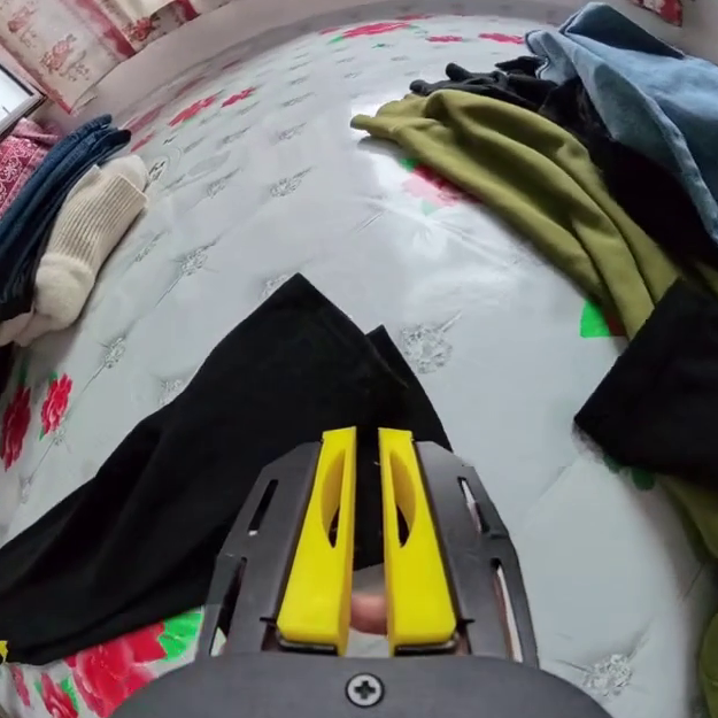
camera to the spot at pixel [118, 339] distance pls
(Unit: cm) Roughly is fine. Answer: 29 cm.
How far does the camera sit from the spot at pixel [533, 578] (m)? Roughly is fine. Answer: 0.13 m.
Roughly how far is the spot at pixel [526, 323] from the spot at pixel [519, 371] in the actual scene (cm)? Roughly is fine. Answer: 3 cm.
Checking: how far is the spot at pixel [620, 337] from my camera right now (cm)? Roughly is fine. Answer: 17 cm.
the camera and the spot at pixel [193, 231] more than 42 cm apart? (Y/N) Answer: N.
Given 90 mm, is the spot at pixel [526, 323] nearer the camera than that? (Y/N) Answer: N.
